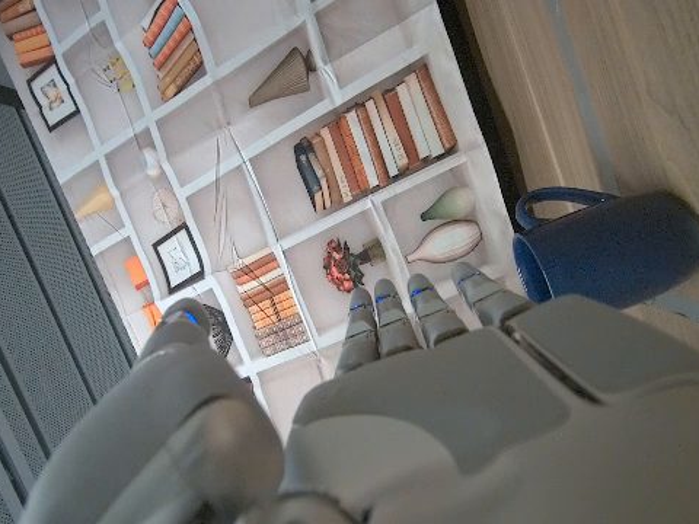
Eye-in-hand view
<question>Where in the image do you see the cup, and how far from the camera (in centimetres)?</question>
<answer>(610,252), 25.2 cm</answer>
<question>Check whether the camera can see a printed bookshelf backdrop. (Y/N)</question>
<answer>Y</answer>
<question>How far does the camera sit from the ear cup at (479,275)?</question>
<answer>I can't see the ear cup here.</answer>
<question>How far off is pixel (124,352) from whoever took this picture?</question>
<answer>Roughly 148.7 cm.</answer>
